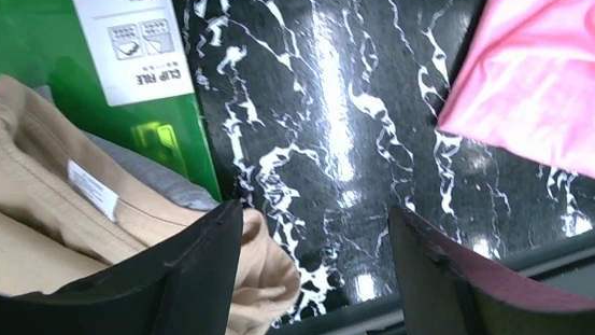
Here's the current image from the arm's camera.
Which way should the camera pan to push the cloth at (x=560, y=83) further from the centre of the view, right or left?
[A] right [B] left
[B] left
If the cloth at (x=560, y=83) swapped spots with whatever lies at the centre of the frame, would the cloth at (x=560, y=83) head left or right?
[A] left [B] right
[A] left
